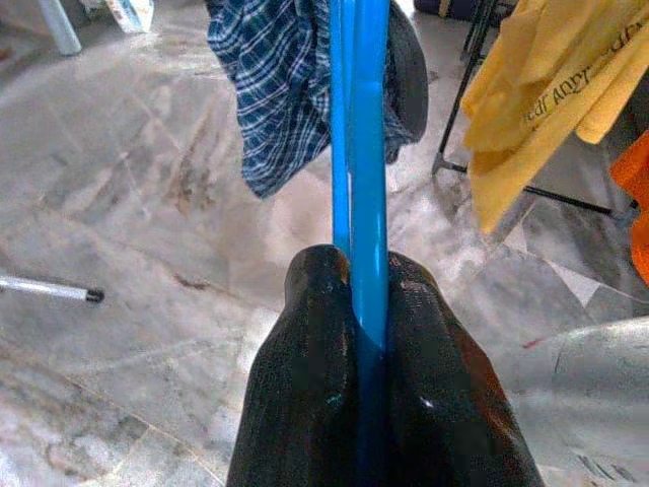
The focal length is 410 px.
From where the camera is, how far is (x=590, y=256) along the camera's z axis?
1.09 m

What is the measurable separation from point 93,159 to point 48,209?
20.0cm

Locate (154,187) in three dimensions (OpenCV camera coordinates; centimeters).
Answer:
(-46.1, -14.3, 110.0)

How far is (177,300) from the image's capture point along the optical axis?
0.89 meters

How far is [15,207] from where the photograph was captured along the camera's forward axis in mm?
1020

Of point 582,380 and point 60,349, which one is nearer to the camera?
point 582,380

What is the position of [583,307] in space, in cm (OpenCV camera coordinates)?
(60.5, 15.9, 97.6)

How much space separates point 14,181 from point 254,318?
0.76 meters

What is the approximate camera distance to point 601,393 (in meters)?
0.26

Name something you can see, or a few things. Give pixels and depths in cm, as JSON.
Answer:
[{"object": "blue bar", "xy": [364, 152], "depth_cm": 7.9}, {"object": "yellow garment", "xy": [548, 91], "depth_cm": 59.2}]

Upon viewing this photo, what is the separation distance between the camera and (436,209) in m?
1.15

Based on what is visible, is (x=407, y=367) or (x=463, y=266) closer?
(x=407, y=367)

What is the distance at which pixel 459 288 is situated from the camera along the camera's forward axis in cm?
97.6

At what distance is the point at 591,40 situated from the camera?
0.52m

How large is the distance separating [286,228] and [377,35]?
0.98m

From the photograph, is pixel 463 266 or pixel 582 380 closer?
pixel 582 380

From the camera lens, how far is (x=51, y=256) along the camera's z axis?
93.7cm

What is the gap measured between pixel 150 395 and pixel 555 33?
0.88 metres
